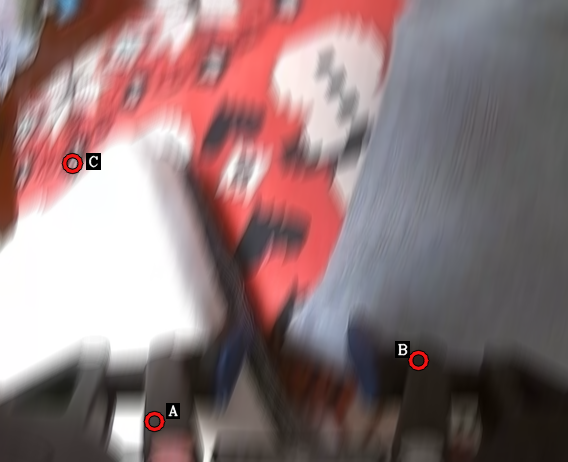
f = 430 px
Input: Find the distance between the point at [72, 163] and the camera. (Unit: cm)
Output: 29.4cm
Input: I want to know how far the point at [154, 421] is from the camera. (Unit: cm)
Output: 7.1cm
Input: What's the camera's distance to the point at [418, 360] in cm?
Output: 9.7cm
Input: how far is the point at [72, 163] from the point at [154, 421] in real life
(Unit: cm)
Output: 27.7cm
